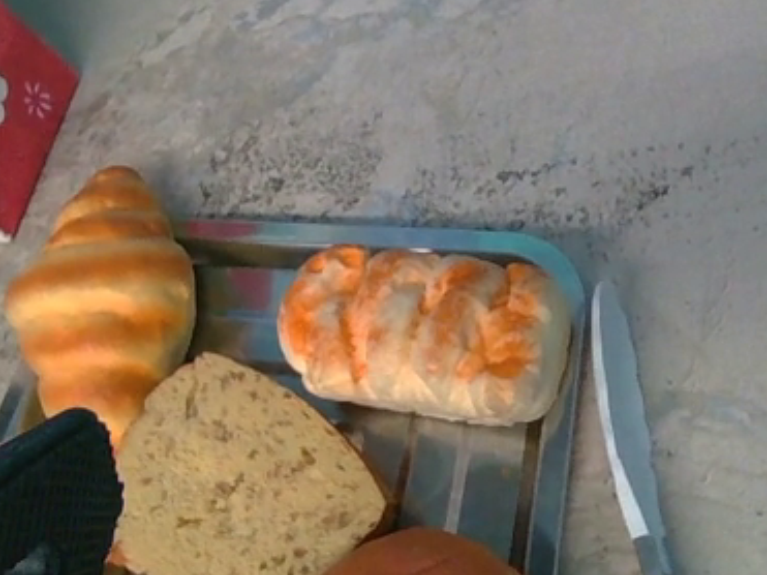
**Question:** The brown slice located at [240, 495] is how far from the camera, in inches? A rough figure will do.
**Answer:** Around 12 in

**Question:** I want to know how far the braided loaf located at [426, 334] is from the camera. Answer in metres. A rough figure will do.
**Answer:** Around 0.29 m

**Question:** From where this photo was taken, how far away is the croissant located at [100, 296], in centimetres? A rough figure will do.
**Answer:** Around 33 cm

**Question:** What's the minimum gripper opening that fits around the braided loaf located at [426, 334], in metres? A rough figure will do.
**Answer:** Around 0.06 m

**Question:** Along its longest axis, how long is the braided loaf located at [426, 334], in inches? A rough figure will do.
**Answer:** Around 4 in

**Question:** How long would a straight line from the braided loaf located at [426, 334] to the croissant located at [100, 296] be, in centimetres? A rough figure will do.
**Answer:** Around 15 cm

